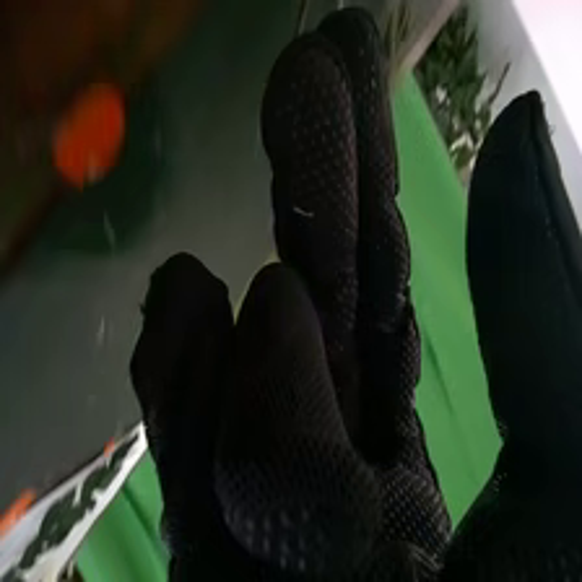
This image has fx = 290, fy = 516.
Is pixel column 146, row 536 located more distant from the camera compared to pixel column 505, row 71? Reply YES or NO.
=> NO
Measure pixel column 505, row 71 to pixel column 435, row 380, straight line.
=> Straight-line distance, pixel column 505, row 71 to pixel column 435, row 380: 213 centimeters.
what's the real distance pixel column 481, row 79 to pixel column 445, row 427
=> Taking depth into account, pixel column 481, row 79 and pixel column 445, row 427 are 222 centimeters apart.
